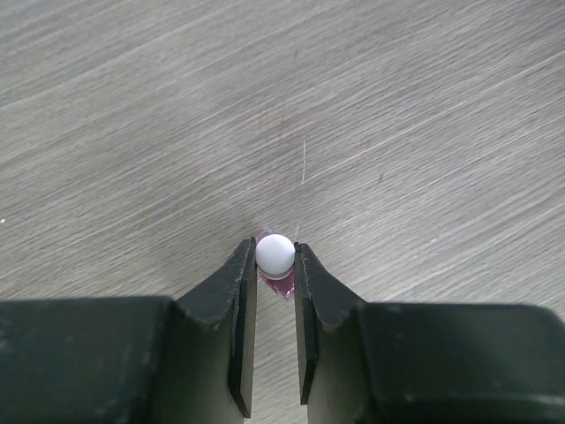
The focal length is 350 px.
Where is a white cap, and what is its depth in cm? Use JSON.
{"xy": [275, 251], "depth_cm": 13.1}
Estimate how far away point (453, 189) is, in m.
0.22
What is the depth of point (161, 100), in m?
0.22
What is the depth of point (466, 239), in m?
0.22
